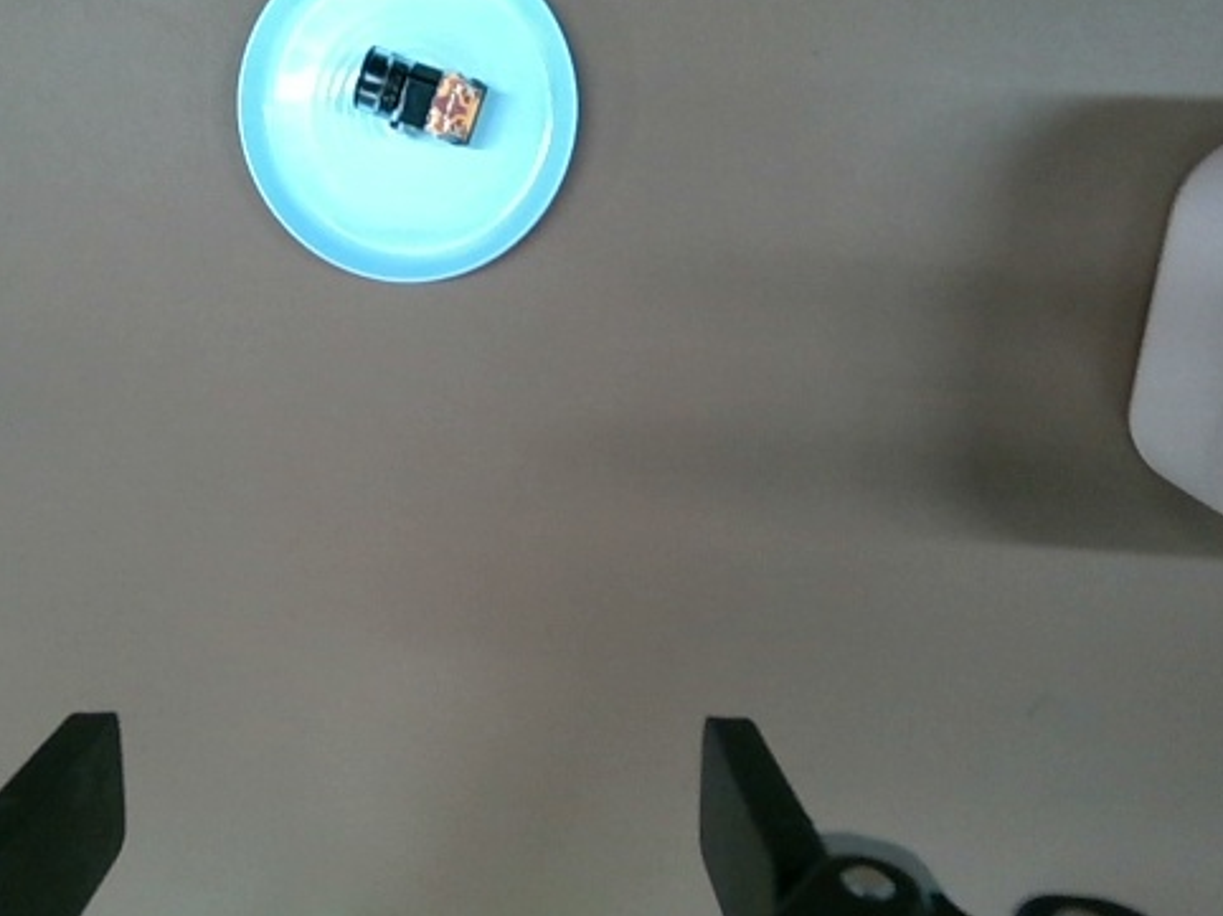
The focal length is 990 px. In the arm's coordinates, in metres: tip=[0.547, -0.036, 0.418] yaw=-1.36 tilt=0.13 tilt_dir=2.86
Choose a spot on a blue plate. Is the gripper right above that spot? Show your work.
Blue plate: at (392, 204)
Going straight down, the gripper lands at: (502, 359)
Gap right in the image ≈ -0.061 m
Gap up in the image ≈ 0.091 m
Image right, in the arm's axes = (cos(yaw), sin(yaw)) = (cos(-1.36), sin(-1.36)) = (0.209, -0.978)
Image up, in the arm's axes = (-sin(yaw), cos(yaw)) = (0.978, 0.209)
Move = gap right × image right + gap up × image up = -0.061 × (0.209, -0.978) + 0.091 × (0.978, 0.209) = (0.076, 0.079) m
New position = tip + move = (0.547, -0.036) + (0.076, 0.079) = (0.623, 0.043) m
Length of the move = √(0.076² + 0.079²) = 0.110 m
Lined up (within 0.02 m)? 0.110 ≥ 0.02, so no
